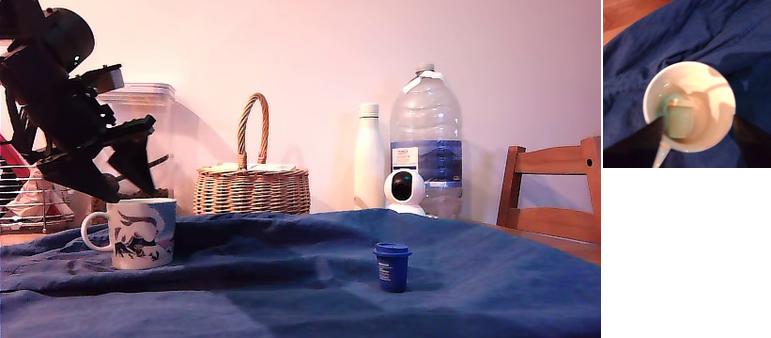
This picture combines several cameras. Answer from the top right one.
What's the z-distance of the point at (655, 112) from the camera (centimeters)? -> 15.0 cm.
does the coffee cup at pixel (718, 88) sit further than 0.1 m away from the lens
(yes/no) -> Yes.
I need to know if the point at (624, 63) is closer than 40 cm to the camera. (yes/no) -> Yes.
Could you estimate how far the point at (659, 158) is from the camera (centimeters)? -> 16.9 cm.
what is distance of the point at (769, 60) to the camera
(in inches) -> 9.8 in.
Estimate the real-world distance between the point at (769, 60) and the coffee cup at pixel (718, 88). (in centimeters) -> 14.6 cm.
